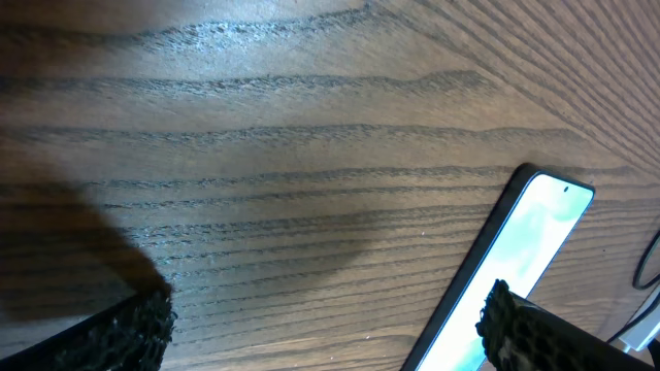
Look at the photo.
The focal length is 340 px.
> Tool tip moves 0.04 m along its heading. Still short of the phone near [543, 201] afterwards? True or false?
true
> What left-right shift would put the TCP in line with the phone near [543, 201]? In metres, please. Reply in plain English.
The lateral shift required before the jaws line up with the phone near [543, 201] is 0.106 m right.
